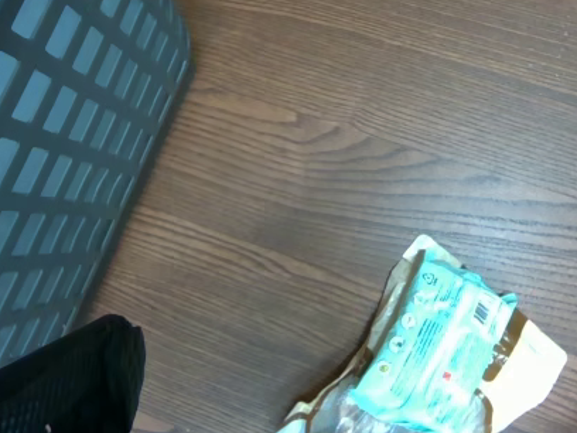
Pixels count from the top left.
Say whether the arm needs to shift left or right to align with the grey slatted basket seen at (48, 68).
Looks like left.
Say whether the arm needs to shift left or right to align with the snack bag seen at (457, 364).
Looks like right.
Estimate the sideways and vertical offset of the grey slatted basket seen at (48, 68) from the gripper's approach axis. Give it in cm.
Move 15.7 centimetres left and 2.2 centimetres up.
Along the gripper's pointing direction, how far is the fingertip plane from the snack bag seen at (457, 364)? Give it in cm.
About 17.0 centimetres along the axis.
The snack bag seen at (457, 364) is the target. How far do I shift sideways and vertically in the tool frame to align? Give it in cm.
You'd move 7.3 centimetres right and 19.4 centimetres down.
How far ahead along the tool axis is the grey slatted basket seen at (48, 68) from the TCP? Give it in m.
Still 0.163 metres.
